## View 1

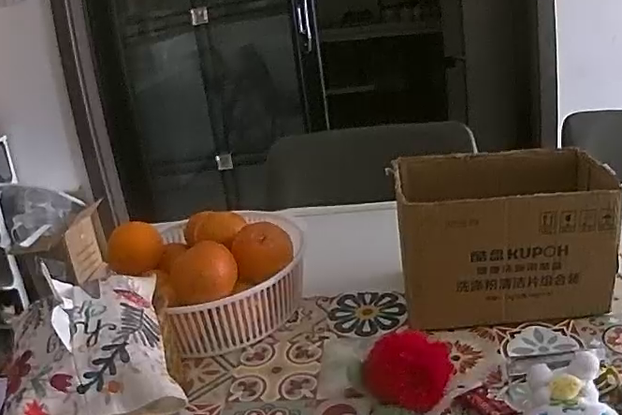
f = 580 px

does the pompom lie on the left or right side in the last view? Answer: right
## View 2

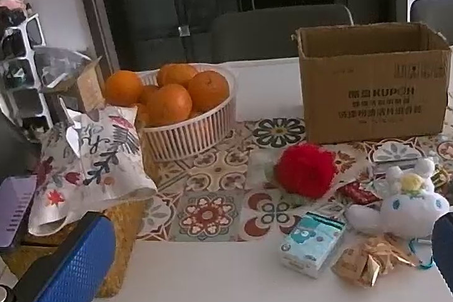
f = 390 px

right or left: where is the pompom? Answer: right
